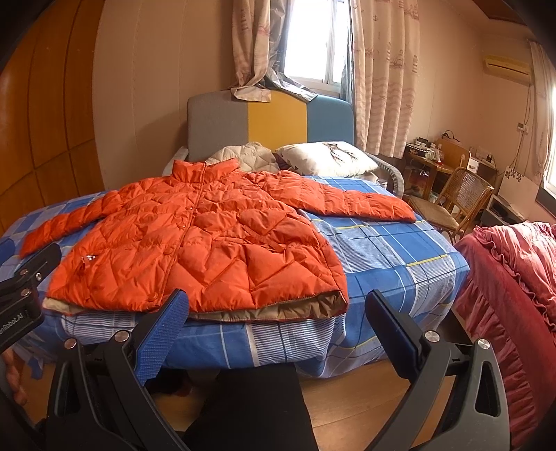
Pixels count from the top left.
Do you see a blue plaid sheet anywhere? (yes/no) yes
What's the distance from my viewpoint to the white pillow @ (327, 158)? about 101.6 centimeters
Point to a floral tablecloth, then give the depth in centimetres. not visible
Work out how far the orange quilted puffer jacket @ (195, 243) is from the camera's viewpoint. about 34.5 centimeters
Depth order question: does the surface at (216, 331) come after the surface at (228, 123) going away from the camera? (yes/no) no
